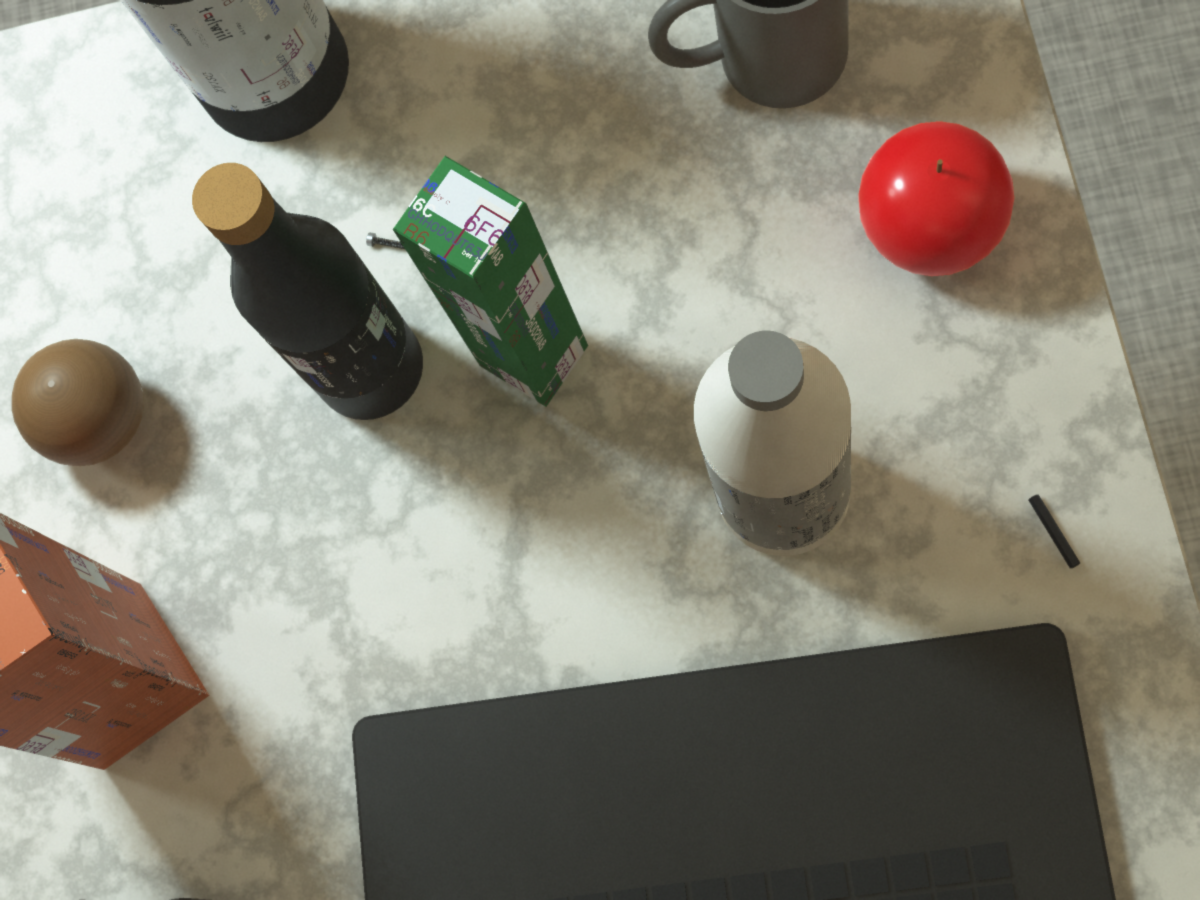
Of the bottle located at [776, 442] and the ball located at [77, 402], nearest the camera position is the bottle.
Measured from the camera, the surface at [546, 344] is 896 millimeters away.
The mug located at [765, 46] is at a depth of 912 millimeters.
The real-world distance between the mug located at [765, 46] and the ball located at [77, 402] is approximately 391 millimeters.
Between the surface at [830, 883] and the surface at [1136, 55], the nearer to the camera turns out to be the surface at [830, 883].
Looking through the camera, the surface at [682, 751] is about 884 millimeters away.
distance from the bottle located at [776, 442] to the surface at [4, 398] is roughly 466 millimeters
